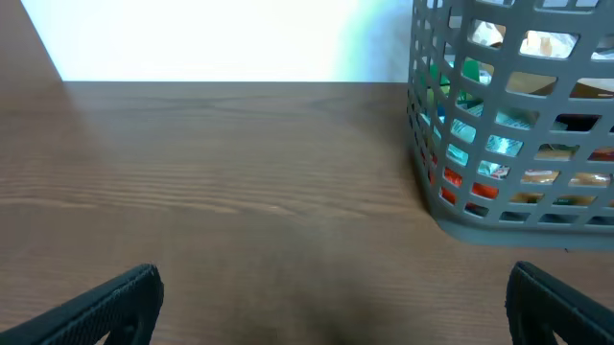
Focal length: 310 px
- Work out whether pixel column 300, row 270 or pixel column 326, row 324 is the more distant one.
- Pixel column 300, row 270.
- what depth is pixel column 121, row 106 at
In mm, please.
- Approximately 533 millimeters.
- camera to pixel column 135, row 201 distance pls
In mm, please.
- Approximately 348 millimeters.
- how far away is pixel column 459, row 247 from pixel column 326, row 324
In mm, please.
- Approximately 145 millimeters.
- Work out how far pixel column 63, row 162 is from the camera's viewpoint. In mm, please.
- Approximately 408 millimeters.
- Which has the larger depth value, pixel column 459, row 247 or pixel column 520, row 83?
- Pixel column 459, row 247.
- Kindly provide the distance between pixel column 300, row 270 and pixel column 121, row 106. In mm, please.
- Approximately 455 millimeters.
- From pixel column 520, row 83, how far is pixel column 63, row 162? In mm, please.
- Approximately 505 millimeters.
